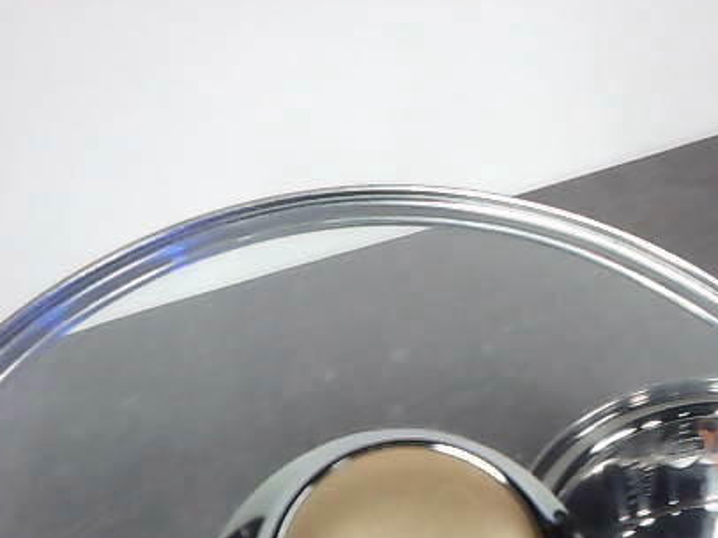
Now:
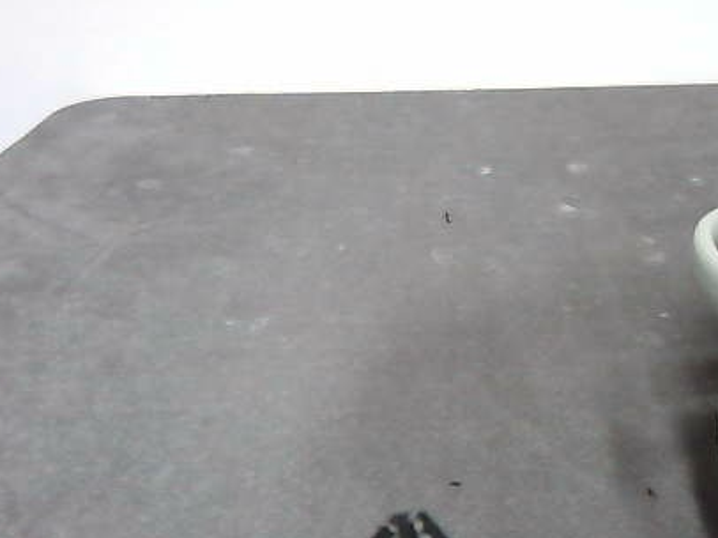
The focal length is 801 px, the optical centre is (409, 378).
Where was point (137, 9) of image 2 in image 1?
[5, 289]
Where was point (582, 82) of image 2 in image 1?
[395, 240]
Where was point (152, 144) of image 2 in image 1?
[59, 414]
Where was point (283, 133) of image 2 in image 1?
[165, 372]
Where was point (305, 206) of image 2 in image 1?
[205, 467]
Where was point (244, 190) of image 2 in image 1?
[152, 459]
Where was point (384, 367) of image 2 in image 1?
out of view
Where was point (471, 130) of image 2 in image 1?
[316, 330]
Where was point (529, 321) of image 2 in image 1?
out of view
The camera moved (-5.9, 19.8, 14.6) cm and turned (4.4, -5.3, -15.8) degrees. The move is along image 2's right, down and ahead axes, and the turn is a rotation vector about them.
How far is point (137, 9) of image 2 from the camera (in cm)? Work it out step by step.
Same point in image 1: (5, 289)
Lens distortion: small
Corrected for the turn = (5, 289) rotated by (-4.4, 5.3, 15.8) degrees = (125, 261)
Parallax in y = 261 - 9 = 252 px
Pixels from centre = 261 - 378 = -117 px
Depth = (focal length × move down - pixels from centre × move ahead) / parallax = (801 × 19.8 - (-117) × 14.6) / 252 = (15859.8 - (-1708.2)) / 252 = 17568 / 252 = 69.7 cm
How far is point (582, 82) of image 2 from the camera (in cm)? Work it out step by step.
Same point in image 1: (395, 240)
Lens distortion: small
Corrected for the turn = (395, 240) rotated by (-4.4, 5.3, 15.8) degrees = (498, 313)
Parallax in y = 313 - 82 = 231 px
Pixels from centre = 313 - 378 = -65 px
Depth = (focal length × move down - pixels from centre × move ahead) / parallax = (801 × 19.8 - (-65) × 14.6) / 231 = (15859.8 - (-949)) / 231 = 16808.8 / 231 = 72.8 cm
